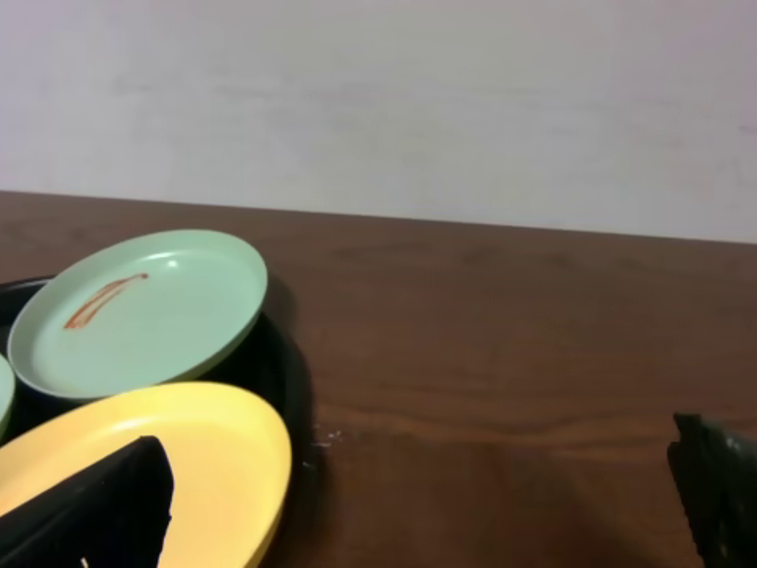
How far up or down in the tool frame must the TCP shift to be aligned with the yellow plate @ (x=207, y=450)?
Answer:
Down: 5.4in
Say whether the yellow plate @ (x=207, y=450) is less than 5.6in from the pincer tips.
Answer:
No
